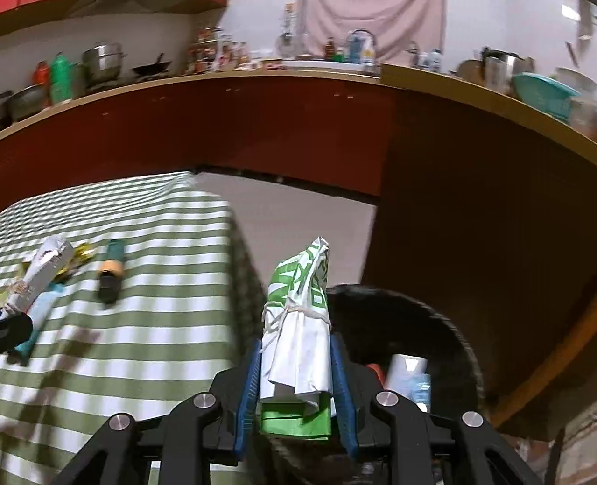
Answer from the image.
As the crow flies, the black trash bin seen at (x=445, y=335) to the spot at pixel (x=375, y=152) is 4.8 feet.
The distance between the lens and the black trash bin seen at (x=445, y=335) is 0.9 feet.
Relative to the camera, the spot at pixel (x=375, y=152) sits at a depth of 5.1 feet.
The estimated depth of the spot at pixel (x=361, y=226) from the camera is 5.0 feet.
